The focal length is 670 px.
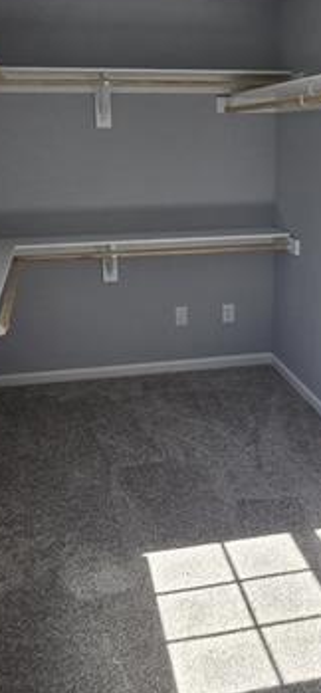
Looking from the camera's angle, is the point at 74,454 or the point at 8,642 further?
the point at 74,454

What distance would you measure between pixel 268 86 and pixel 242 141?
0.65m

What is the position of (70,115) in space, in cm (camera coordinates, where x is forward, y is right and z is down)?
(360, -49, -127)

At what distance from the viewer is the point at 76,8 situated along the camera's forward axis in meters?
3.44

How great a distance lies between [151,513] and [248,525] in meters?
0.39

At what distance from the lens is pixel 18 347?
396cm

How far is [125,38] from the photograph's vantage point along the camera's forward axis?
3.53 m

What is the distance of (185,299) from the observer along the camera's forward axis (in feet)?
13.3

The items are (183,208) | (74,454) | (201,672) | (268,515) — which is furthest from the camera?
(183,208)

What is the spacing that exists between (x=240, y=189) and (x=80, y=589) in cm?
246

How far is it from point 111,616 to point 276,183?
8.66 ft

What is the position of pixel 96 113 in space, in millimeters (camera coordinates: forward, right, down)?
(3607, -352, -1288)

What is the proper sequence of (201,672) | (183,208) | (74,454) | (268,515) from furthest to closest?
1. (183,208)
2. (74,454)
3. (268,515)
4. (201,672)

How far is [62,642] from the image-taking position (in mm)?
2138

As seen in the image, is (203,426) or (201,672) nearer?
(201,672)

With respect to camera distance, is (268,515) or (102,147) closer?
(268,515)

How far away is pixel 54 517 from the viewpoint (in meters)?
2.77

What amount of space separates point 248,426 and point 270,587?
1204mm

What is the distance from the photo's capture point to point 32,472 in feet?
10.2

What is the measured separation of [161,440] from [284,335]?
1135 mm

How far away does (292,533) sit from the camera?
2.59m

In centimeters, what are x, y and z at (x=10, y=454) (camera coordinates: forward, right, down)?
(326, -70, 49)

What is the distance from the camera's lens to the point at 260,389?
12.7 feet
